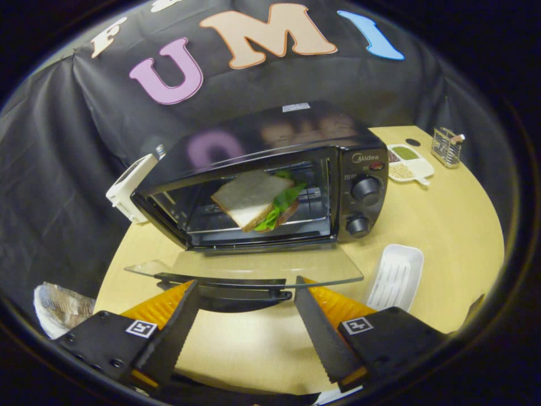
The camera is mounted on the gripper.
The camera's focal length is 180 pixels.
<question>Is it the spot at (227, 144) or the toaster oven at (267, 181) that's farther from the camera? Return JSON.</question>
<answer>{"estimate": "toaster oven at (267, 181)"}</answer>
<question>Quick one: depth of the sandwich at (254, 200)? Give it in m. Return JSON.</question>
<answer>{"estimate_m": 0.256}</answer>
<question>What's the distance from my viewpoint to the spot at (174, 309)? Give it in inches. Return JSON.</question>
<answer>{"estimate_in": 3.2}</answer>
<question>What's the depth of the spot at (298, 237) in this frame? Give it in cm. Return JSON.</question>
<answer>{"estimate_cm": 27.7}</answer>
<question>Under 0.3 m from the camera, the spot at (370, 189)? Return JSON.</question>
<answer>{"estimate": true}</answer>
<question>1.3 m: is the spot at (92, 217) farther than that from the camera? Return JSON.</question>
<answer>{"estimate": false}</answer>
